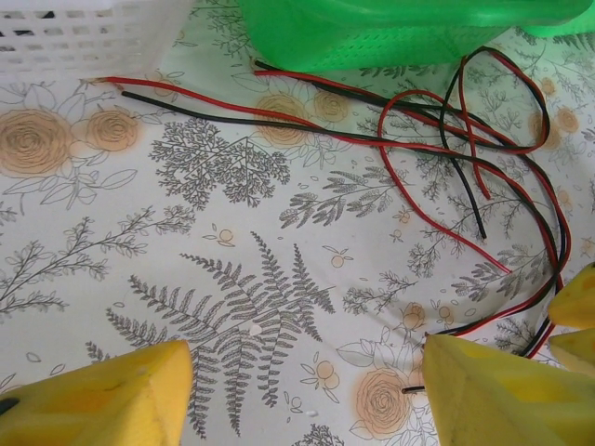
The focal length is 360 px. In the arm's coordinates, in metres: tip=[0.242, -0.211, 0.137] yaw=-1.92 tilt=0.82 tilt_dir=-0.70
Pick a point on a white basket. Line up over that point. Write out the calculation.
White basket: pixel (50, 25)
Spot straight below the gripper: (232, 347)
Error right in the image ≈ -0.090 m
Error up in the image ≈ 0.122 m
Image right, in the arm's axes = (cos(yaw), sin(yaw)) = (cos(-1.92), sin(-1.92)) = (-0.342, -0.940)
Image up, in the arm's axes = (-sin(yaw), cos(yaw)) = (0.940, -0.342)
Move = error right × image right + error up × image up = -0.090 × (-0.342, -0.940) + 0.122 × (0.940, -0.342) = (0.145, 0.043) m
Goal = tip + move = (0.242, -0.211) + (0.145, 0.043) = (0.387, -0.168) m
Distance to move = √(0.145² + 0.043²) = 0.151 m
Lined up before the move (within 0.02 m)? 0.151 ≥ 0.02, so no
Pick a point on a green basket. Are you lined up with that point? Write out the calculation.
Green basket: pixel (302, 34)
Spot straight below the gripper: (232, 347)
Error right in the image ≈ 0.022 m
Error up in the image ≈ 0.169 m
Image right, in the arm's axes = (cos(yaw), sin(yaw)) = (cos(-1.92), sin(-1.92)) = (-0.342, -0.940)
Image up, in the arm's axes = (-sin(yaw), cos(yaw)) = (0.940, -0.342)
Move = error right × image right + error up × image up = 0.022 × (-0.342, -0.940) + 0.169 × (0.940, -0.342) = (0.151, -0.078) m
Goal = tip + move = (0.242, -0.211) + (0.151, -0.078) = (0.393, -0.289) m
Distance to move = √(0.151² + (-0.078)²) = 0.170 m
Lined up (within 0.02 m)? 0.170 ≥ 0.02, so no
